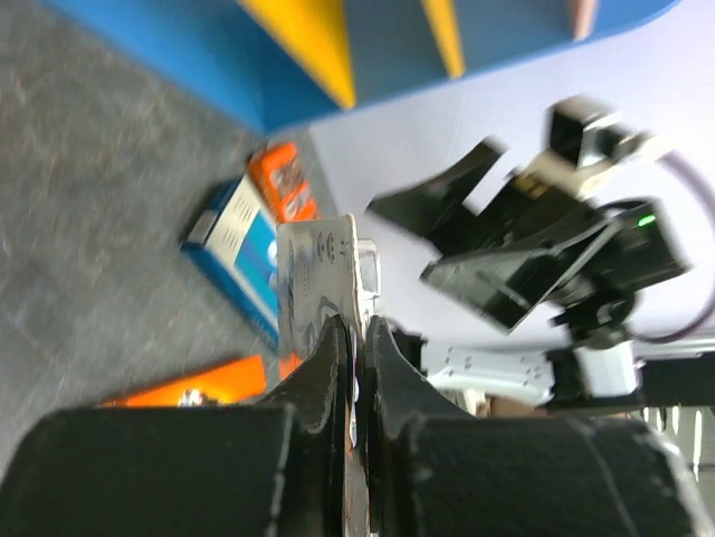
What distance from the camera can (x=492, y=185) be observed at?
775 mm

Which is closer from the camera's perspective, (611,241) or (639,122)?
(611,241)

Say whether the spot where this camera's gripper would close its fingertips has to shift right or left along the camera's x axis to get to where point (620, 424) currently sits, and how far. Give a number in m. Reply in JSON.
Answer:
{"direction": "right", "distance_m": 0.021}

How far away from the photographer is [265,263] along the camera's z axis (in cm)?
50.7

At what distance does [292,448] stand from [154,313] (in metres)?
0.391

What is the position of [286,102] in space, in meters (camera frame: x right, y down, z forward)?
(-0.103, -0.222, 0.577)

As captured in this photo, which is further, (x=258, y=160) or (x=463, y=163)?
(x=258, y=160)

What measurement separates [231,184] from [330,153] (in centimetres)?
33.8

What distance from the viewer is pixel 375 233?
873 mm

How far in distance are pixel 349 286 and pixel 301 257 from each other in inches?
1.59

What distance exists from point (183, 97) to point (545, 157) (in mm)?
368

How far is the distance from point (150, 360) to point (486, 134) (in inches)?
24.05

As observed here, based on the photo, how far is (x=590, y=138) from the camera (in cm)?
30.6

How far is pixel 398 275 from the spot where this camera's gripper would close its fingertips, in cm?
77.2

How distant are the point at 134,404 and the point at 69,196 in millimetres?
164

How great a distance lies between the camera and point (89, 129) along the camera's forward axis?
35.0 cm

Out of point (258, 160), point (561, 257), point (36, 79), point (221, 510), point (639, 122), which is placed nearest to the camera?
point (221, 510)

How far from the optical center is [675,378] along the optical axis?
916 mm

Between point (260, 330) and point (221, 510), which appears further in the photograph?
point (260, 330)

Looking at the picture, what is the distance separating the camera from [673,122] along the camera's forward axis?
664 mm

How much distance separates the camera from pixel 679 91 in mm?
641

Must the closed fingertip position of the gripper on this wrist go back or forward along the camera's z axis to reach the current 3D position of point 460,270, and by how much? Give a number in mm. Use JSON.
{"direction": "forward", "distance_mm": 119}

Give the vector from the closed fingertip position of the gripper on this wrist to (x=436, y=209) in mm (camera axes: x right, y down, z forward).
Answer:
(60, -68, 207)

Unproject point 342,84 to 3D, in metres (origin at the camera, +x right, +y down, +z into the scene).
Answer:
(-0.025, -0.217, 0.510)

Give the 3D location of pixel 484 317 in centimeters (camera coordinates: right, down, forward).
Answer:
(8.1, 3.2, 29.3)

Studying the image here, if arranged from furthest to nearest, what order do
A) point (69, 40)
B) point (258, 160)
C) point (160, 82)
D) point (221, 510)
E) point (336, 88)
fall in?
point (258, 160)
point (336, 88)
point (160, 82)
point (69, 40)
point (221, 510)

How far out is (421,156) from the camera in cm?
76.9
